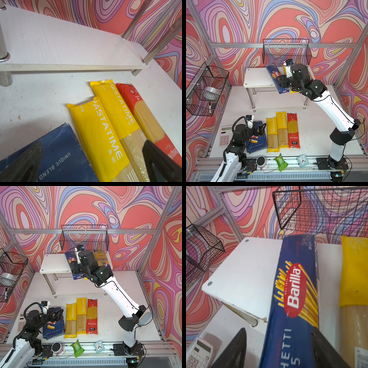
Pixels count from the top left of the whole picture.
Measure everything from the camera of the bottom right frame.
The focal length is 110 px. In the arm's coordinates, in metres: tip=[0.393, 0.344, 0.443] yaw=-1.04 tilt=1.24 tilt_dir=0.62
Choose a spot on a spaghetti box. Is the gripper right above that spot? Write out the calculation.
Spaghetti box: pixel (297, 252)
Where the gripper would land: (283, 344)
Offset right in the picture: about 0.034 m
Offset up in the picture: about 0.133 m
Picture right, in the arm's axes = (cos(yaw), sin(yaw)) = (cos(-1.04), sin(-1.04)) = (0.506, -0.862)
Picture up, in the arm's axes = (-sin(yaw), cos(yaw)) = (0.862, 0.506)
Move = offset right * picture right + offset up * picture up = 0.034 * (0.506, -0.862) + 0.133 * (0.862, 0.506) = (0.132, 0.038) m
Target = tip + move = (0.393, 0.344) + (0.132, 0.038) = (0.525, 0.382) m
Length of the move = sqrt(0.132^2 + 0.038^2) = 0.137 m
Lined up (within 0.02 m)? 0.137 >= 0.02, so no
